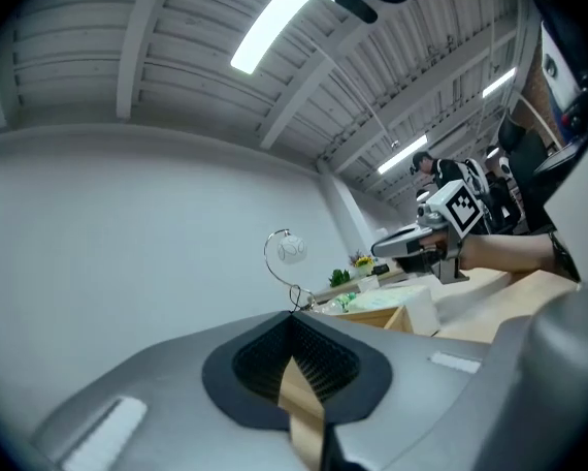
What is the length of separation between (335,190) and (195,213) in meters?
2.272

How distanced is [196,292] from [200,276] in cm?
13.0

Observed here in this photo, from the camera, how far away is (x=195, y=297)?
0.974 m

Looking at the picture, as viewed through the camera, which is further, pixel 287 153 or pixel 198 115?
pixel 287 153

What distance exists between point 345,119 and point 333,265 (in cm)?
240.9

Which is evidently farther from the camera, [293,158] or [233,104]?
[293,158]

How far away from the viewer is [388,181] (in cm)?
407.4

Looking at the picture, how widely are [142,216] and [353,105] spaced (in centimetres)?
308.3

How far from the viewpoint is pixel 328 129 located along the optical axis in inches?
93.66

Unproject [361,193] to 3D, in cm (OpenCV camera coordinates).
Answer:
(174.9, -108.0, 380.4)

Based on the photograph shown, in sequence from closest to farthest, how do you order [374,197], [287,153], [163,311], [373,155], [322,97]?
[163,311], [322,97], [287,153], [373,155], [374,197]

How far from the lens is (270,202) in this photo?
1.843m

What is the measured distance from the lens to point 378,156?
3.219 metres

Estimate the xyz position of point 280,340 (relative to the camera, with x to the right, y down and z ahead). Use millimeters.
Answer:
(-9, 70, 92)

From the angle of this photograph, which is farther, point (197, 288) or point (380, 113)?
point (380, 113)

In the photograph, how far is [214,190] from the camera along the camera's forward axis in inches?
55.92

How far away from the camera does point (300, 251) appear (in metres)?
0.654

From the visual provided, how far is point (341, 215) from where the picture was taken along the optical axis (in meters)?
2.618

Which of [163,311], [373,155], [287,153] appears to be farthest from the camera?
[373,155]

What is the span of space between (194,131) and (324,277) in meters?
2.331

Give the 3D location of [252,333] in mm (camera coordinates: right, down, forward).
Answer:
(-23, 54, 77)

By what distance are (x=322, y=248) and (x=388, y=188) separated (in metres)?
3.813

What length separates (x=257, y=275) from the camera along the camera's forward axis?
1352 mm
